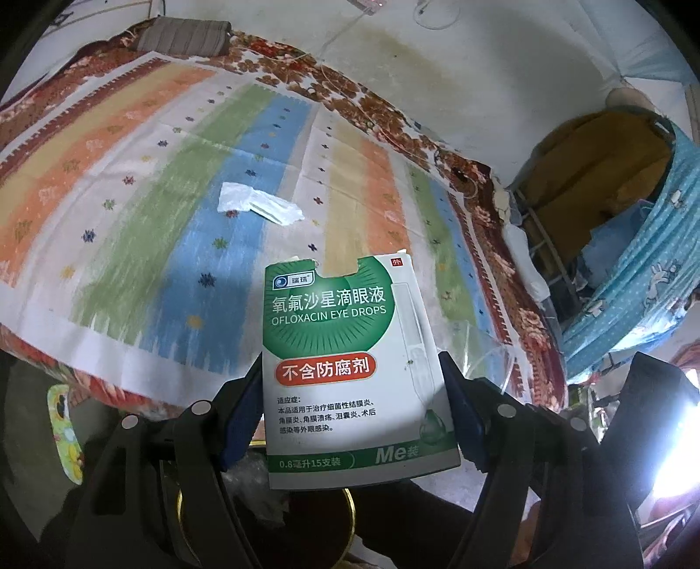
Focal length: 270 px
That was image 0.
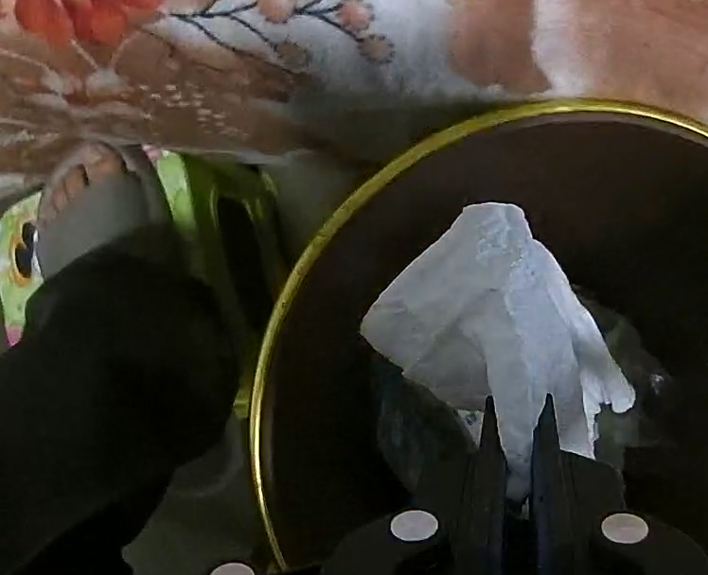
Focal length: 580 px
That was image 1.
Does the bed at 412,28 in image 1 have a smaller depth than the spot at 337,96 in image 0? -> Yes
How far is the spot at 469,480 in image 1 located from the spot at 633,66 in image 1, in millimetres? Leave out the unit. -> 147
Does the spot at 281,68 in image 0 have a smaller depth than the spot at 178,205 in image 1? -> No
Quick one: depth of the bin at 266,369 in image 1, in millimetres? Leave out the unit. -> 186
